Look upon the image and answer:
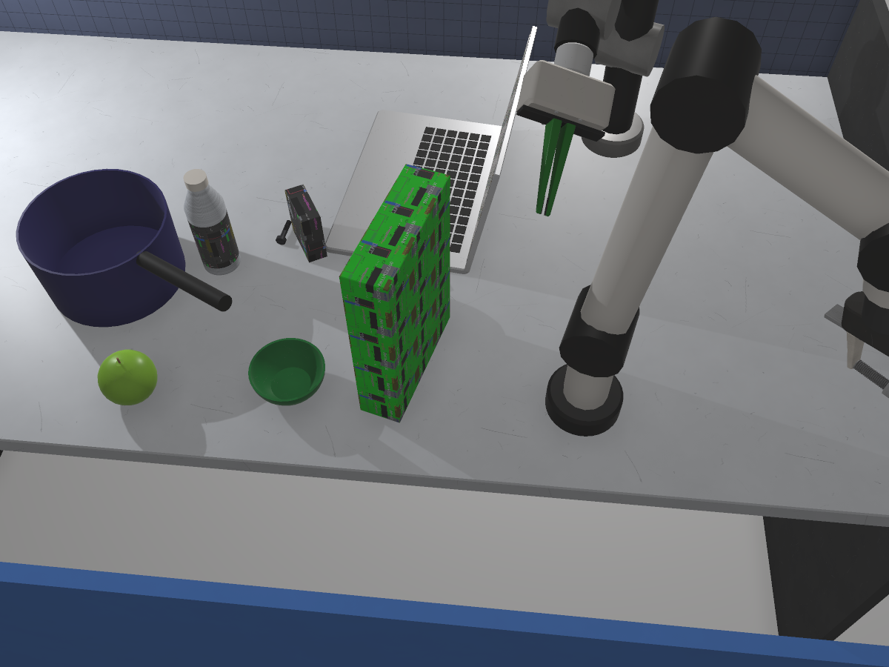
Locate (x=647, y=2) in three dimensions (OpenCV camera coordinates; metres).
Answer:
(0.283, -0.462, 1.194)

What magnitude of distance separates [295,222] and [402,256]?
1.258ft

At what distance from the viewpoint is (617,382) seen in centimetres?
109.8

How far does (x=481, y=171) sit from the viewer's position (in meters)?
1.36

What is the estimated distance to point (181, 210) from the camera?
1332 mm

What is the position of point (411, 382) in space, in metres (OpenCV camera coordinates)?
(-0.042, 0.062, 1.100)

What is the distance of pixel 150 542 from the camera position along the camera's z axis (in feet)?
5.46

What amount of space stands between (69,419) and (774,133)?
90.6 cm

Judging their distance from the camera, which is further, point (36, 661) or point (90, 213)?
point (90, 213)

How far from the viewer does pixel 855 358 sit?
0.89m

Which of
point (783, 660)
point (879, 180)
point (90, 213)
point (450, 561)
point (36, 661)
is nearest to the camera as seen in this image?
point (879, 180)

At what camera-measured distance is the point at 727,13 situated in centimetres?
144.1

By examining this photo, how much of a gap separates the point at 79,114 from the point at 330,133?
1.439ft

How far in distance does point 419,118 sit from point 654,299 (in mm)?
513

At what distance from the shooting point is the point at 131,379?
1076mm

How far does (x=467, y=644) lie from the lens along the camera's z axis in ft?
2.92

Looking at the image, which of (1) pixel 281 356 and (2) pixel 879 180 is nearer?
(2) pixel 879 180
